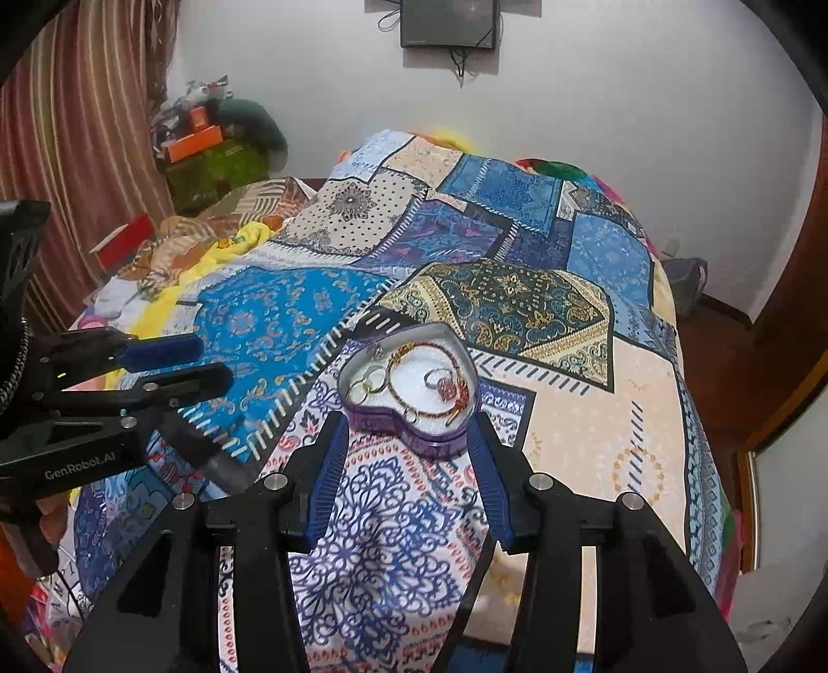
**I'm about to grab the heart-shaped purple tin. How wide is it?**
Around 99 mm

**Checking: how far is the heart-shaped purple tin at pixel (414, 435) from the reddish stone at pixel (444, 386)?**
Around 43 mm

